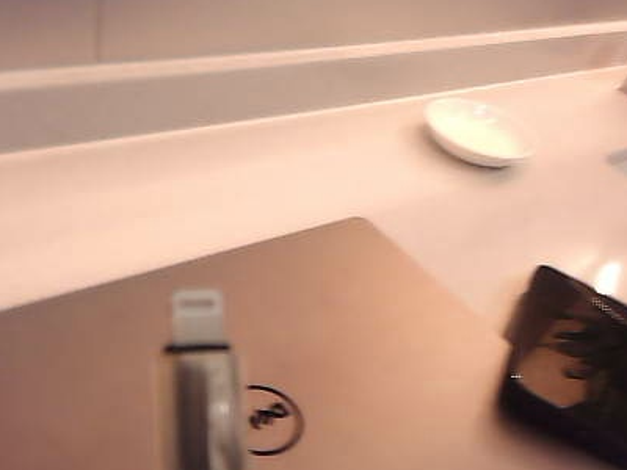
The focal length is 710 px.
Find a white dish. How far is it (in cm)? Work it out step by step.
Position in the image: (472, 130)
Endpoints: (427, 122), (529, 144)
Span in the image = sqrt((529 - 427)^2 + (144 - 122)^2) = 104 px
Actual span ≈ 9.6 cm
Distance = focal length * actual span / span in the image = 710 * 9.6 / 104 = 65.5 cm
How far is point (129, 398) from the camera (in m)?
0.321
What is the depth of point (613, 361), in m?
0.409
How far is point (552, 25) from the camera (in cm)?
79.8
